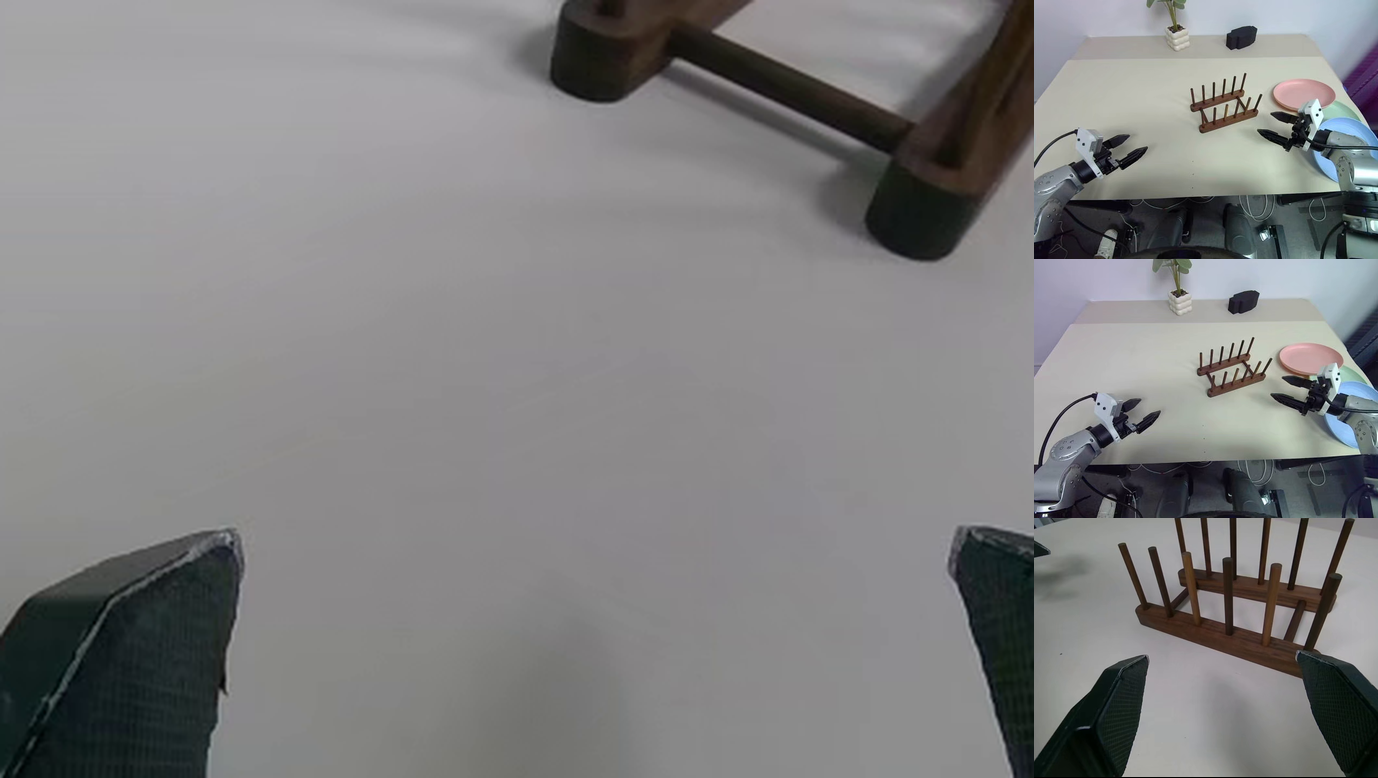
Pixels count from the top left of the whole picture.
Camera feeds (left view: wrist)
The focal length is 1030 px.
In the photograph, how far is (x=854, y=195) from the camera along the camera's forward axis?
0.905 ft

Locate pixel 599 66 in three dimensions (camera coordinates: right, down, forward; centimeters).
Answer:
(2.2, -8.7, 28.5)

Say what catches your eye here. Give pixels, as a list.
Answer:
- rack (817, 42)

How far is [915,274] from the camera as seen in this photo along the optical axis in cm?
25.6

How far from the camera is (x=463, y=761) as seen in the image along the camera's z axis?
14.6 centimetres

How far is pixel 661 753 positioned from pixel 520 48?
0.221 meters

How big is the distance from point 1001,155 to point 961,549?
187mm

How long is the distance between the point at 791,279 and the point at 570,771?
0.143m

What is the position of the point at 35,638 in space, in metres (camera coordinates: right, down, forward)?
(-0.033, 0.017, 0.068)

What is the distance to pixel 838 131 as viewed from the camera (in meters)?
0.277

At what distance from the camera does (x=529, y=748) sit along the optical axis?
0.150m

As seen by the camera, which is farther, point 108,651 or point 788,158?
point 788,158

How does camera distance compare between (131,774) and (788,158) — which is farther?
(788,158)

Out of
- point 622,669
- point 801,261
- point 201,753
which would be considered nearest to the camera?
point 201,753

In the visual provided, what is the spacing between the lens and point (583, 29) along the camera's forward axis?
27.9 centimetres

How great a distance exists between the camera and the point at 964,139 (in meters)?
0.248

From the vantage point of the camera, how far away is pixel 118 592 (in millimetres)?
75

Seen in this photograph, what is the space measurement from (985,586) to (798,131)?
0.731 feet
